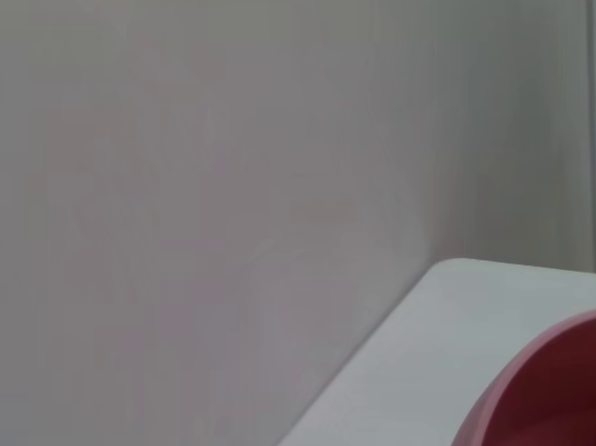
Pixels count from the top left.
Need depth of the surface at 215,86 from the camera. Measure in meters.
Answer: 0.394 meters
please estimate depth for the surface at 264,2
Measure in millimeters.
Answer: 422 millimeters
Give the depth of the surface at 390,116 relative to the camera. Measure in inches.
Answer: 22.5 inches
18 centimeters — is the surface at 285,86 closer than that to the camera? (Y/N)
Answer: N
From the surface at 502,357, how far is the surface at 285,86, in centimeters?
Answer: 26.7 centimeters
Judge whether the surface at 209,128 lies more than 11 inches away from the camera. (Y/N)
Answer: Y
